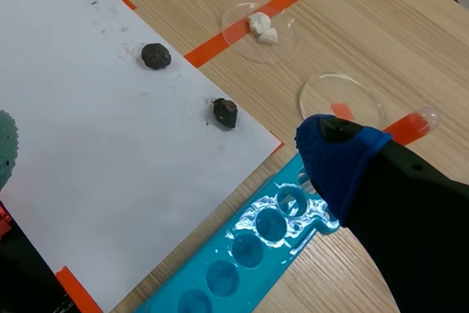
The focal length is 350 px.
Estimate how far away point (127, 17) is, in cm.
38.6
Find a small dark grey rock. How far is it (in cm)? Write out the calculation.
Pixel: (156, 56)
Edges: (148, 44), (163, 68)
Span in the image = sqrt((163 - 148)^2 + (68 - 44)^2) = 28 px
True span: about 2.7 cm
Depth = focal length * true span / span in the image = 350 * 2.7 / 28 = 33.8 cm
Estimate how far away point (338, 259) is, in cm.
28.8
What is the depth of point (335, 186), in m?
0.10
